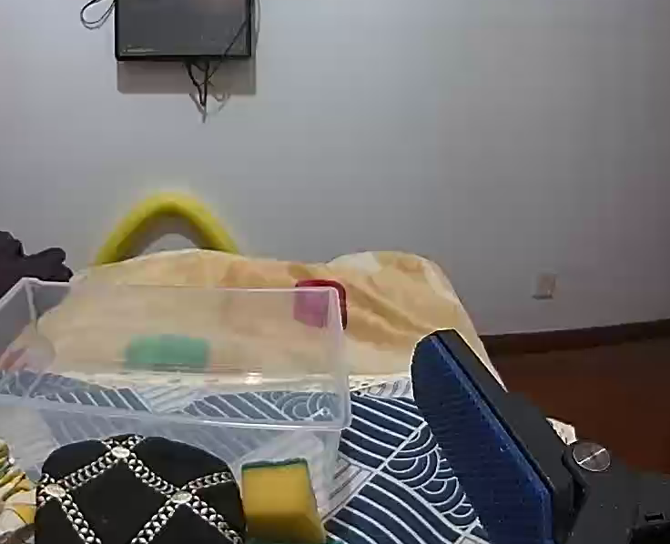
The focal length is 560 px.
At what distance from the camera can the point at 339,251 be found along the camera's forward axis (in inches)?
69.12

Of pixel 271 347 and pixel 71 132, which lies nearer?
pixel 271 347

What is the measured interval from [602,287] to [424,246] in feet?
2.500

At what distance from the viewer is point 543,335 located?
1.962 m

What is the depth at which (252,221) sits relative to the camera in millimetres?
1688

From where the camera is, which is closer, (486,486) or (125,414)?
(486,486)

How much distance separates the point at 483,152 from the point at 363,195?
410 mm

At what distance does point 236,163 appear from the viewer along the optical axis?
1.620m

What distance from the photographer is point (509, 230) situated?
181.1 cm

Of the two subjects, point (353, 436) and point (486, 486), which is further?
point (353, 436)

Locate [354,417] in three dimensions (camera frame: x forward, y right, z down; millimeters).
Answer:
(393, 17, 102)

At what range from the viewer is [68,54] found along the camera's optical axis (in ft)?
4.709

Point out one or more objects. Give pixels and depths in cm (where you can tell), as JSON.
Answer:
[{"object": "clear plastic bin", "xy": [154, 378]}, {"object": "black studded hat", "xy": [140, 533], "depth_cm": 22.1}, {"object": "yellow sponge", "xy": [283, 501], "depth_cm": 25.1}]

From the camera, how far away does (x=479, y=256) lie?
1.830 meters

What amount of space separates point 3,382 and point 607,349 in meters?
2.124

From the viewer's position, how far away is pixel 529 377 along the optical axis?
183.6 centimetres

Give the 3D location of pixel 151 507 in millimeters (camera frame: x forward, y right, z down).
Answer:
(236, -77, 112)

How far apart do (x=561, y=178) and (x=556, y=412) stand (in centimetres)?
74.0
